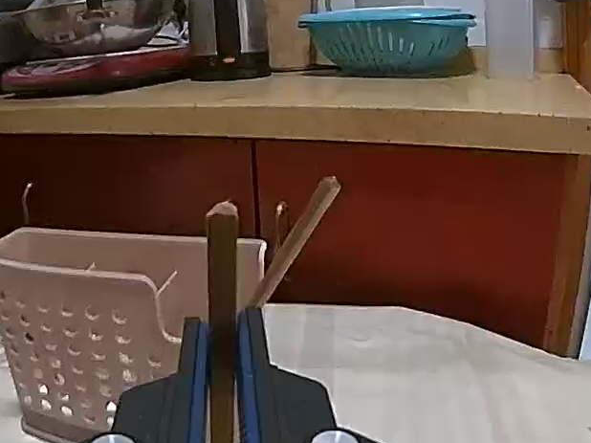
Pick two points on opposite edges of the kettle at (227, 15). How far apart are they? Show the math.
Physical size ≈ 13.7 cm
Edge pixels: (189, 17), (265, 14)
Apparent size = √((265 − 189)² + (17 − 14)²) = 76 px
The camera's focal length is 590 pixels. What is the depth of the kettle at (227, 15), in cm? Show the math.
Depth = focal length × physical size / apparent size = 590 × 13.7 / 76 = 106.4 cm
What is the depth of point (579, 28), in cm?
90.9
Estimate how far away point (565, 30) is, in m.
0.924
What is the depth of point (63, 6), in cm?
99.5
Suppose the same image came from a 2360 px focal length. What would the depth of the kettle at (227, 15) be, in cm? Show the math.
Depth = focal length × physical size / apparent size = 2360 × 13.7 / 76 = 425.4 cm
